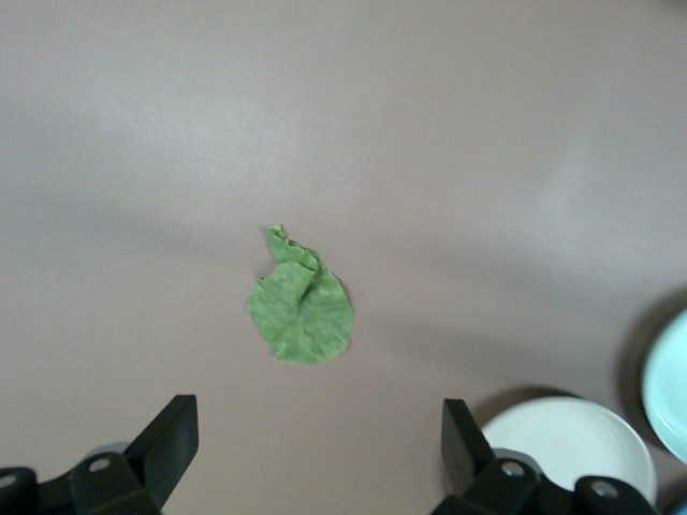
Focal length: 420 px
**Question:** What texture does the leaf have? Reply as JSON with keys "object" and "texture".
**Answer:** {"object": "leaf", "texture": "veined and crinkled, with a folded upper part"}

**Question:** What's the range from the camera to the lettuce at pixel column 301, row 311?
**Answer:** From the lens, the lettuce at pixel column 301, row 311 is about 43.4 cm away.

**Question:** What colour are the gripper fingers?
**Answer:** The gripper fingers are black.

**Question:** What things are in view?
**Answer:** A leaf, a white round dish, a partly visible round dish at the right edge, and two gripper fingers are on or above a plain surface.

**Question:** Where along the depth axis is the spot at pixel column 145, row 336, counting from the camera?
**Answer:** In camera coordinates, the spot at pixel column 145, row 336 has a depth of 45.2 cm.

